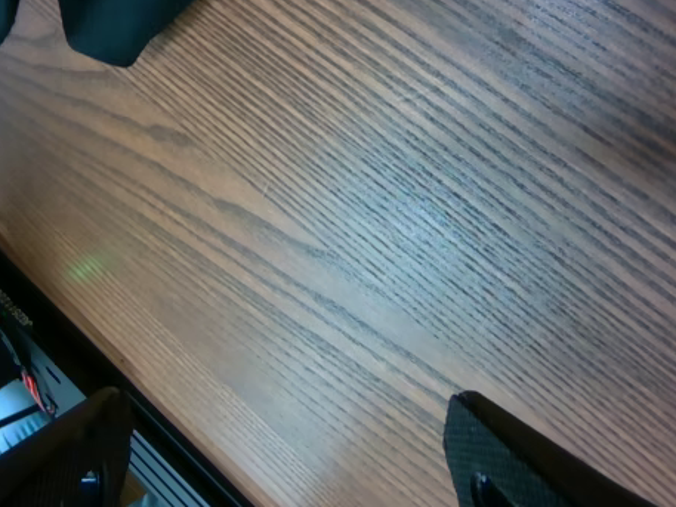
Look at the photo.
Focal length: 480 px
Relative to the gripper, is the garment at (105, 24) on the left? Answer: Yes
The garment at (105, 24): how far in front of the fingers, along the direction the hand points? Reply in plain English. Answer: To be level with the garment at (105, 24), the gripper must still advance 0.125 meters.
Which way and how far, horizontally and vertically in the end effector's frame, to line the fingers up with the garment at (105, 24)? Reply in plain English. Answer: The alignment correction needed for the garment at (105, 24) in gripper coordinates is 0.069 meters to the left and 0.070 meters up.
